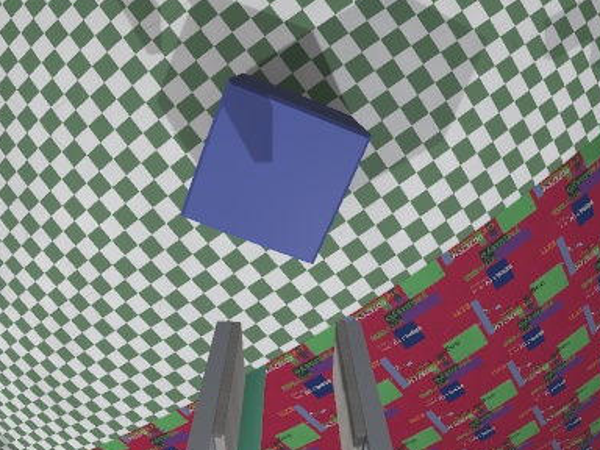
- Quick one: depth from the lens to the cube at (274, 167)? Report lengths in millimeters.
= 143
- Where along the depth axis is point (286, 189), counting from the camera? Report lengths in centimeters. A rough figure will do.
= 15
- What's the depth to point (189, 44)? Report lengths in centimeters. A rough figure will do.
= 17
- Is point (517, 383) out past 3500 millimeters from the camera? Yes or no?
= no
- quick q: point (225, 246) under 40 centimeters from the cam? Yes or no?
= yes
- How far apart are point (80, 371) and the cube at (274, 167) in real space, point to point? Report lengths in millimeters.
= 194
